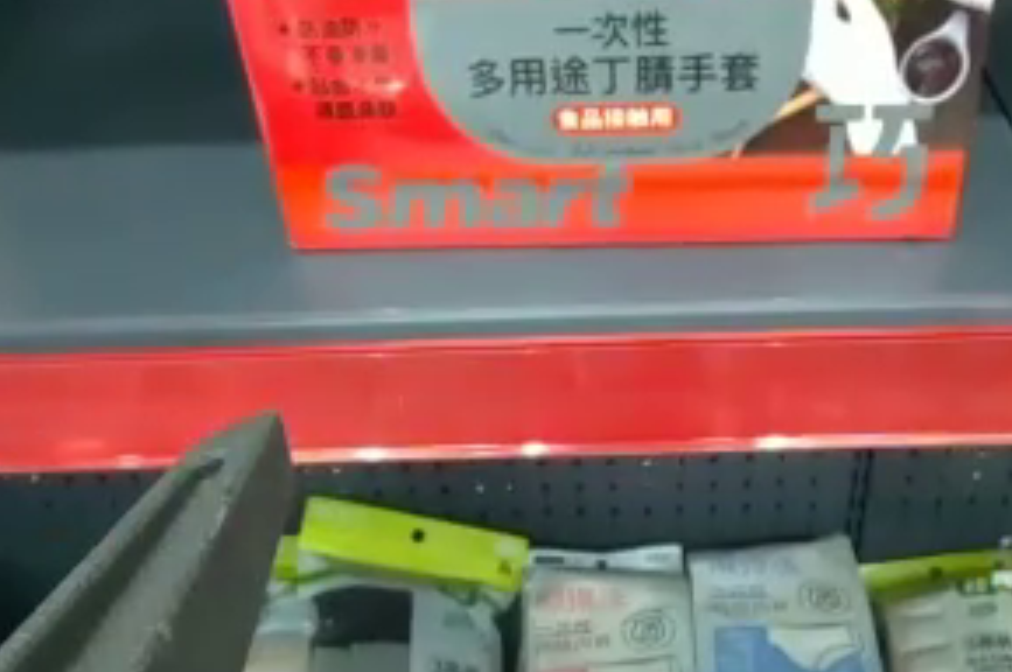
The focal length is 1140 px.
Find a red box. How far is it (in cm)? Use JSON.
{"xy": [639, 54], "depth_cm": 36.4}
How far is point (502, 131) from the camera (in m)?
0.381
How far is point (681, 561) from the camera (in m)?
0.842
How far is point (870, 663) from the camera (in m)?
0.764
